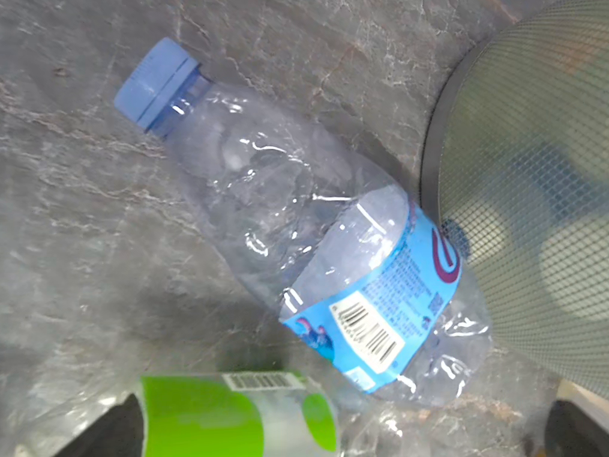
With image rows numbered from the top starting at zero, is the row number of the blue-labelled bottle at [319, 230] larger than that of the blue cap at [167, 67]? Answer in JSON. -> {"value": "yes"}
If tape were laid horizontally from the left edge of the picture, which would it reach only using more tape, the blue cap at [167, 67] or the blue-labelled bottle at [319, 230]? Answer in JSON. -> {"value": "the blue-labelled bottle"}
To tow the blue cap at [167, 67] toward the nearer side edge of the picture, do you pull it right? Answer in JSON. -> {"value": "no"}
